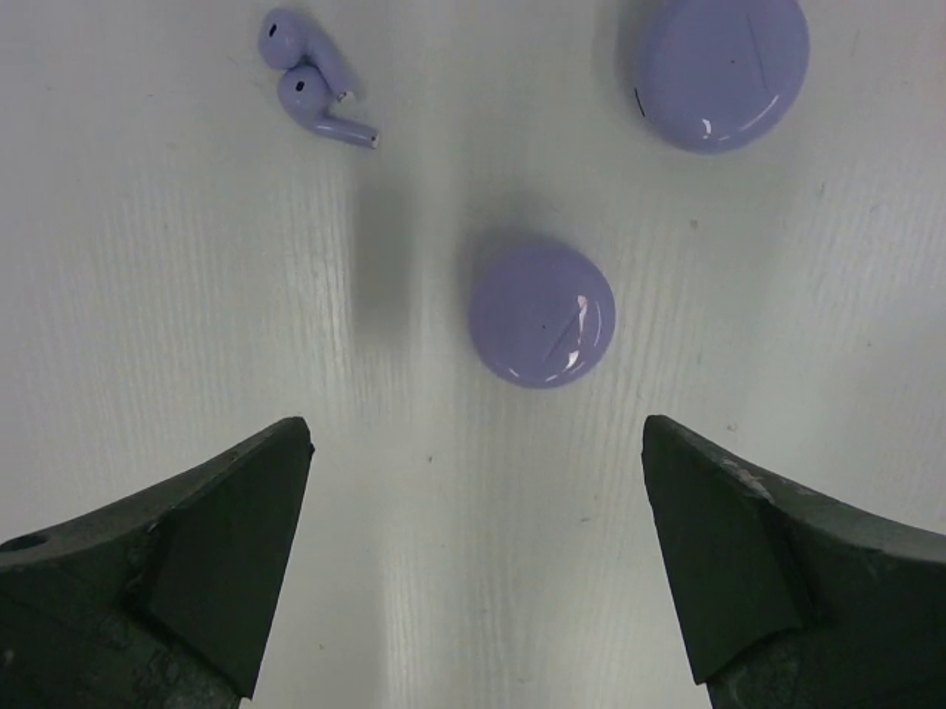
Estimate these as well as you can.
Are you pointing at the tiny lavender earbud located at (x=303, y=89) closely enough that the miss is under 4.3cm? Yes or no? No.
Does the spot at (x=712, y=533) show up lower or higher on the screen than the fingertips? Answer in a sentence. The spot at (x=712, y=533) is lower in the photo.
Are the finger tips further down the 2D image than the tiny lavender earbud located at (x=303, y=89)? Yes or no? Yes.
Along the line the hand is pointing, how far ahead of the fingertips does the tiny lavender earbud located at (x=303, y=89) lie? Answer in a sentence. Ignoring sideways offset, the tiny lavender earbud located at (x=303, y=89) is ahead of the fingertips along the gripper's axis by 9.1cm.
